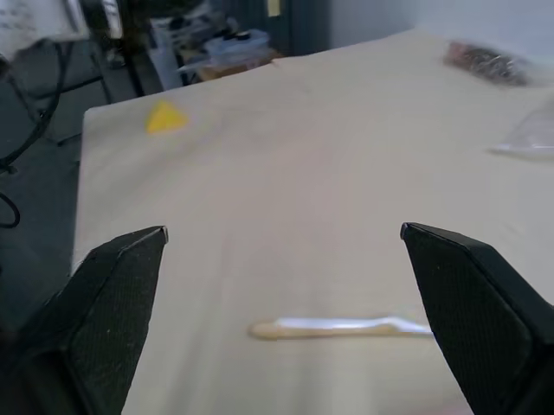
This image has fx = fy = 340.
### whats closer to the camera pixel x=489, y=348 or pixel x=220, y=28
Pixel x=489, y=348

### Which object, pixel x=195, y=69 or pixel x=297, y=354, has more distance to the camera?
Pixel x=195, y=69

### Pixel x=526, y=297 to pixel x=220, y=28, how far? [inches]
48 in

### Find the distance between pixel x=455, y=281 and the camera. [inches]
3 in

